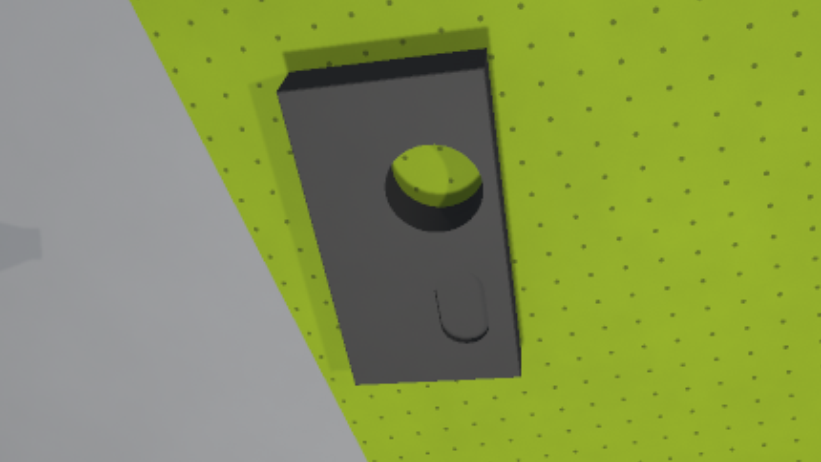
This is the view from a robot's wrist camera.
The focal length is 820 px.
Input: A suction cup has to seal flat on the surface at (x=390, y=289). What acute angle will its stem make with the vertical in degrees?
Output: ~0 degrees
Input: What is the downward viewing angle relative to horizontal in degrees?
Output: ~58 degrees
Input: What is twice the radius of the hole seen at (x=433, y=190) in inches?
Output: ~1.6 inches
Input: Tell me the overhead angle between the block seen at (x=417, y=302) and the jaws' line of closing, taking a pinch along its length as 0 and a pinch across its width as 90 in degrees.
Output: ~82 degrees
